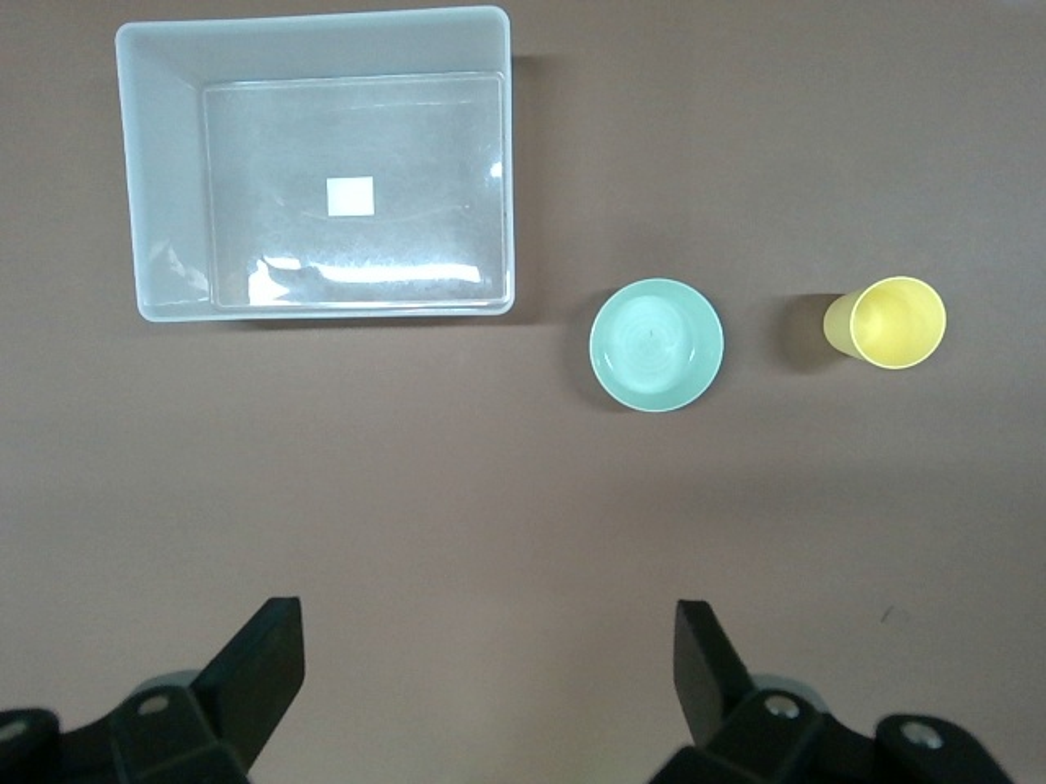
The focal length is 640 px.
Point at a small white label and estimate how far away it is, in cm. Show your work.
Location: (350, 195)
Edges: (327, 196), (373, 196)
Apparent span = 373 - 327 = 46 px
True span ≈ 4.5 cm
Depth = focal length * true span / apparent span = 640 * 4.5 / 46 = 62.6 cm
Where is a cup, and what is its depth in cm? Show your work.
Location: (888, 325)
Edges: (871, 286), (904, 368)
Apparent span = sqrt((904 - 871)^2 + (368 - 286)^2) = 88 px
True span ≈ 8.1 cm
Depth = focal length * true span / apparent span = 640 * 8.1 / 88 = 58.9 cm
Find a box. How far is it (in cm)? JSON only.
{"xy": [321, 159], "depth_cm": 60.8}
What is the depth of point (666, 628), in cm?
64.3
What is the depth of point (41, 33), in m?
0.607
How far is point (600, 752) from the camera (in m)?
0.661
